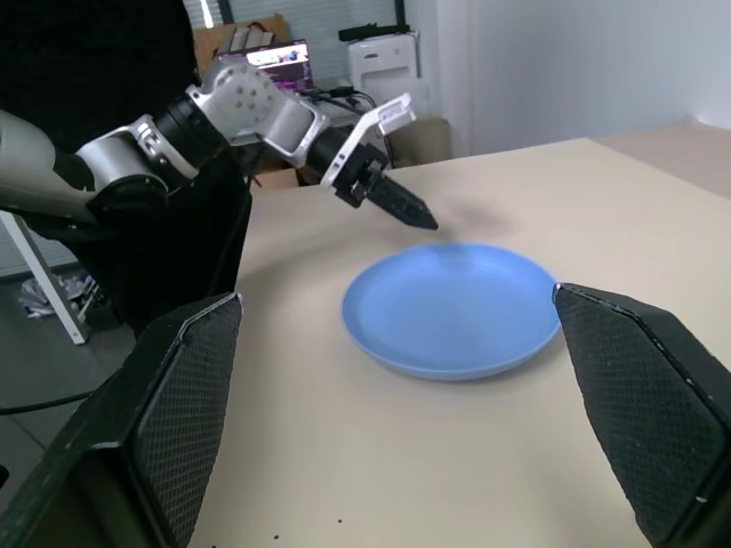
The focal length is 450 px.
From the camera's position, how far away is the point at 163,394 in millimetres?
63

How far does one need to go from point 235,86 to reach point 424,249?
23.7 centimetres

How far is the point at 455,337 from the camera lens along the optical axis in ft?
1.217

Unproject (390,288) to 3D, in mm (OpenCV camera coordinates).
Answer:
(30, 14, 440)

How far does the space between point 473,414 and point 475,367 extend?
4.1 centimetres

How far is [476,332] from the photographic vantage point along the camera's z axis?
373mm

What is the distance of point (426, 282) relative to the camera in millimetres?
446

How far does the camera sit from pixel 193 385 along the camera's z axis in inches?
2.83

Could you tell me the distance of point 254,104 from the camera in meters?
0.414

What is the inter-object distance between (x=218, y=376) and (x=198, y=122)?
1.227 ft

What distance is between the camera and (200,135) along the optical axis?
1.338 ft

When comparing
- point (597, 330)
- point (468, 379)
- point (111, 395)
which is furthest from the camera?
point (468, 379)

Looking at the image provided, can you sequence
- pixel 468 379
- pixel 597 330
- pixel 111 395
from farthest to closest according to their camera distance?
pixel 468 379 > pixel 597 330 > pixel 111 395

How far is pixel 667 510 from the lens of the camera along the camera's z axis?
0.066 meters

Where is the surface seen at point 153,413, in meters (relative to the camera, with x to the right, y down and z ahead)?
(-0.028, 0.019, 0.061)

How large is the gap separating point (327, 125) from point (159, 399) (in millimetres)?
411

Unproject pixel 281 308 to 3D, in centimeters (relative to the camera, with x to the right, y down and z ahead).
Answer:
(-7.8, 3.5, 45.1)

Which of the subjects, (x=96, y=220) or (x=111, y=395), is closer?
(x=111, y=395)

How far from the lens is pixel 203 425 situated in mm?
75

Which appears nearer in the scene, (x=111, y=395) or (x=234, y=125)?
(x=111, y=395)

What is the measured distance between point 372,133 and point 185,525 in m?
0.391
